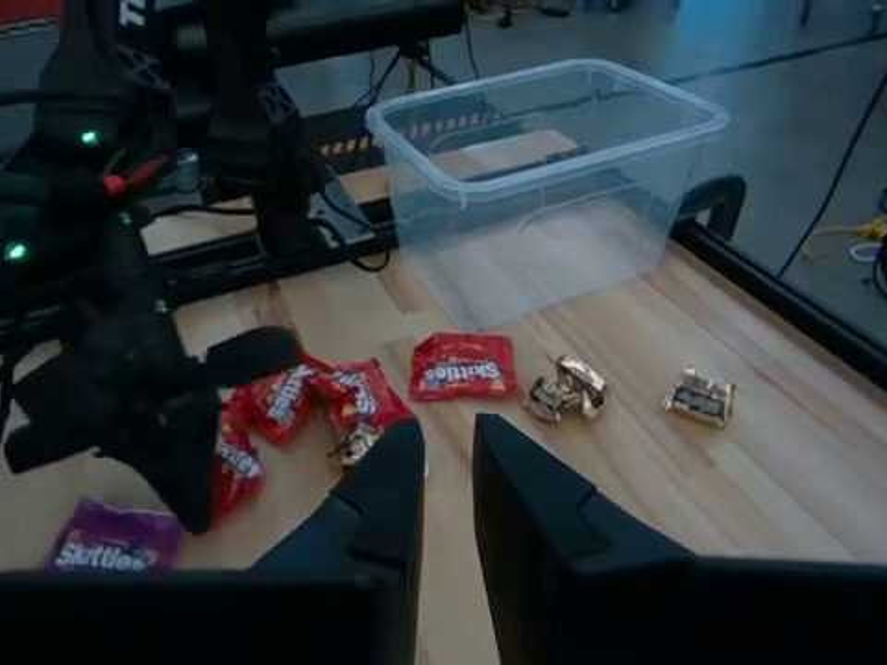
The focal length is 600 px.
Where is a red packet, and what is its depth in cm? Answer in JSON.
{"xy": [462, 361], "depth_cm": 48.0}
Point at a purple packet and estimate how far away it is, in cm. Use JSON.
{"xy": [113, 538], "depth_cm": 38.8}
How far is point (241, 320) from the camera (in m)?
0.56
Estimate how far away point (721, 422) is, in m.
0.42
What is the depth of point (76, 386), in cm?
29.2
